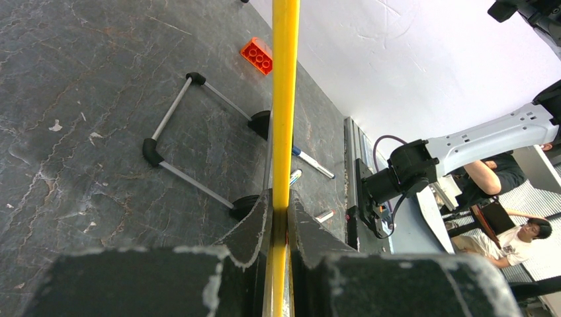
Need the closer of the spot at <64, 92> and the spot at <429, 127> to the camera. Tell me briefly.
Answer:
The spot at <64, 92>, it seems.
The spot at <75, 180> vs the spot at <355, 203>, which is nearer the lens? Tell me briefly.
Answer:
The spot at <75, 180>, it seems.
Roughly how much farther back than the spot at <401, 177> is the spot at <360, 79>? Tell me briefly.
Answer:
239 millimeters farther.
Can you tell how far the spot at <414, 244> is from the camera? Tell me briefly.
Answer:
697 millimeters, roughly.
